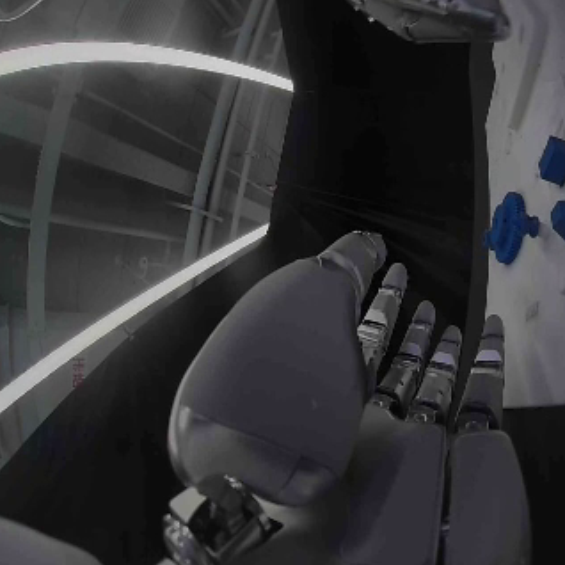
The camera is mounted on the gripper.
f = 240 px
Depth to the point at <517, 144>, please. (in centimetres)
Roughly 15.3 cm.
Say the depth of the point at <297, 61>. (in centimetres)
Roughly 142.0 cm.
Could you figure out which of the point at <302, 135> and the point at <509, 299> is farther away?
Probably the point at <302, 135>.
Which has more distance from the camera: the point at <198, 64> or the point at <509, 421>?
I think the point at <198, 64>.
